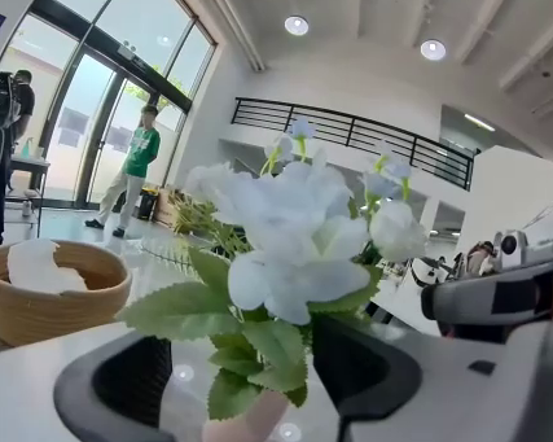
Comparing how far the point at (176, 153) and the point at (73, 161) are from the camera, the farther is the point at (176, 153).
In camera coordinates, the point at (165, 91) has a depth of 10 feet.
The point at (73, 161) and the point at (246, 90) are 15 feet apart.
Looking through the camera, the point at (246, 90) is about 16 feet away.
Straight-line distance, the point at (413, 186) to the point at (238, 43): 18 feet.
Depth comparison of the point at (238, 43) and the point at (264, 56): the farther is the point at (264, 56).
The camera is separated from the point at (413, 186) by 13 feet.
